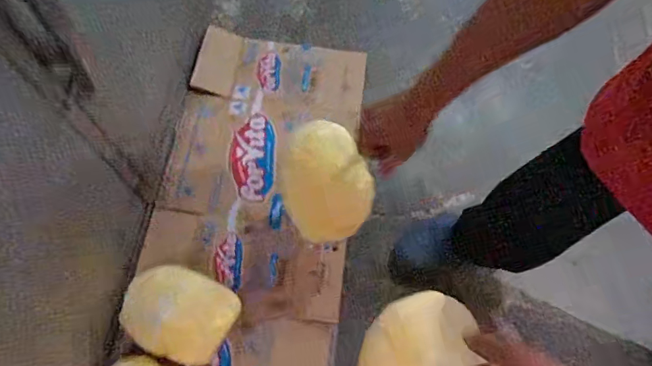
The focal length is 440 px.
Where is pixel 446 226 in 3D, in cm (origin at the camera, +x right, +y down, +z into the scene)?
(29.0, 10.5, 104.8)

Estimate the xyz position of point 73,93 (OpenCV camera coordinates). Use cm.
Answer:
(-53.6, -18.9, 92.6)

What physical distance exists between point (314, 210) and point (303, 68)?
52.0 cm

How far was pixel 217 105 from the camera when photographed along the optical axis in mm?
1117

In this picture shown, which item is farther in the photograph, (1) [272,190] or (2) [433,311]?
(1) [272,190]

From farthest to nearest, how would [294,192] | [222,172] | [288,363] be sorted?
[222,172] → [288,363] → [294,192]

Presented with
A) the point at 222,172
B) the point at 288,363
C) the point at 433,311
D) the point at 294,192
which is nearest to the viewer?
the point at 433,311

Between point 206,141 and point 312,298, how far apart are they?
1.485 feet

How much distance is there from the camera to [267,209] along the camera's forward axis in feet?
3.387

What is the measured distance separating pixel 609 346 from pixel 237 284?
0.794 metres

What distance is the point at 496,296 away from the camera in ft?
3.264

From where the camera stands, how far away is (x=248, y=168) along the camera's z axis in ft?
3.473

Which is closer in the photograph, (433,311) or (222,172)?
(433,311)

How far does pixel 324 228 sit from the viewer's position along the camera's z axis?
83.2 cm

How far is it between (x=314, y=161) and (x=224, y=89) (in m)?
0.431

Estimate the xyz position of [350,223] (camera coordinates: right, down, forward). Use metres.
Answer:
(0.046, 0.078, 0.836)

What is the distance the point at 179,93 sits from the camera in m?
1.091

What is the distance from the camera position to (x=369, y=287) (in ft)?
3.320

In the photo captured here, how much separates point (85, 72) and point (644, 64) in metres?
0.994

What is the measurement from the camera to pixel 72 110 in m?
0.934

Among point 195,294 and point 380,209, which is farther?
point 380,209

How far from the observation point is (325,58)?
122.2cm

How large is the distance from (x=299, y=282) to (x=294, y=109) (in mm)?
451
